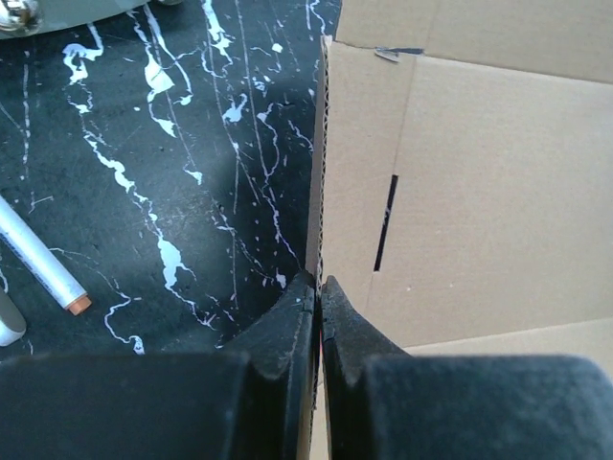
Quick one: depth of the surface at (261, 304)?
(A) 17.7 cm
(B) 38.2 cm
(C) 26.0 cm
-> (C)
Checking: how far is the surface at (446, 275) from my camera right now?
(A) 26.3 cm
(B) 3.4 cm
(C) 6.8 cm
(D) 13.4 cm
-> (A)
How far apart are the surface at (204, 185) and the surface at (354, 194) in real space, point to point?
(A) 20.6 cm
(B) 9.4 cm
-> (B)
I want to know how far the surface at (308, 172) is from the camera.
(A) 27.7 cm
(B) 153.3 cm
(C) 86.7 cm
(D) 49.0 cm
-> (A)
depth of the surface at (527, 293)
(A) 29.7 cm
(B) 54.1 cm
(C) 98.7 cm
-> (A)
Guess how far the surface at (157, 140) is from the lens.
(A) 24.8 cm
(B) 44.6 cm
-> (A)
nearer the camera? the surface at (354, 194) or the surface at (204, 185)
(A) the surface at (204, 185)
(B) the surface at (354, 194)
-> (B)
